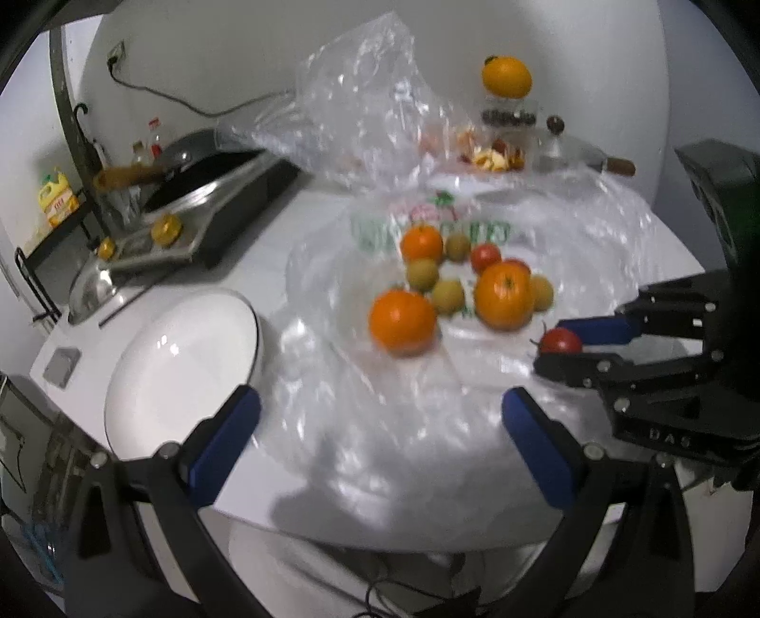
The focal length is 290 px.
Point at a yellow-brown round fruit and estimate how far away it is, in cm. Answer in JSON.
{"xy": [421, 271], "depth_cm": 23.2}
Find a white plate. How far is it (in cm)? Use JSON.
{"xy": [180, 368], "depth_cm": 21.4}
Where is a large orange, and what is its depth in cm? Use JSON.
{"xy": [502, 293], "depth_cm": 17.7}
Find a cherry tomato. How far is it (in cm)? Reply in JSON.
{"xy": [487, 254], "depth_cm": 23.2}
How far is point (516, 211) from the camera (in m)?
0.250
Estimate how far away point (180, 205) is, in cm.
33.2
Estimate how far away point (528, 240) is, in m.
0.252
